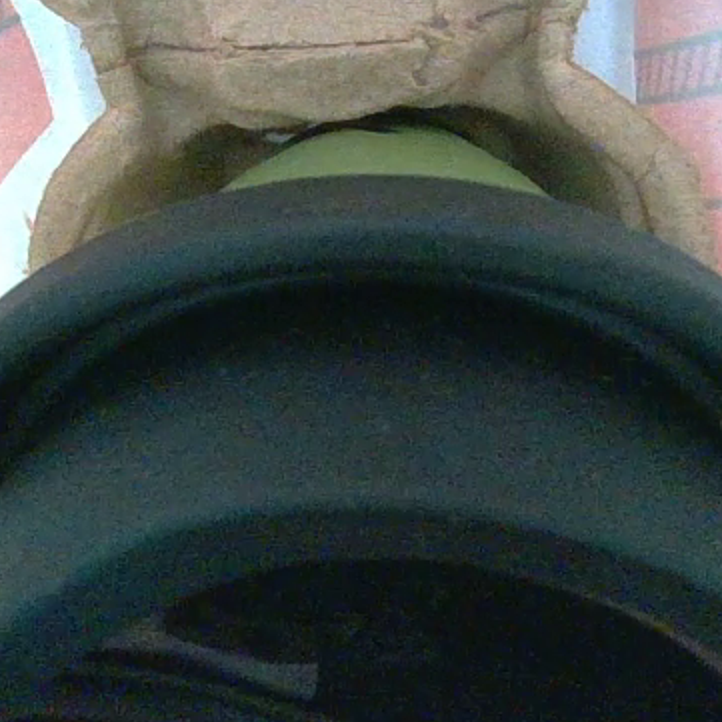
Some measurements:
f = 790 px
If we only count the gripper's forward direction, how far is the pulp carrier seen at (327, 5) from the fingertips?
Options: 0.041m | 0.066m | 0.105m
0.066m
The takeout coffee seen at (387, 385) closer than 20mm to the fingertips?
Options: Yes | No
No
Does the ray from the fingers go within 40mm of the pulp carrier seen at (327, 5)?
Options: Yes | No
No
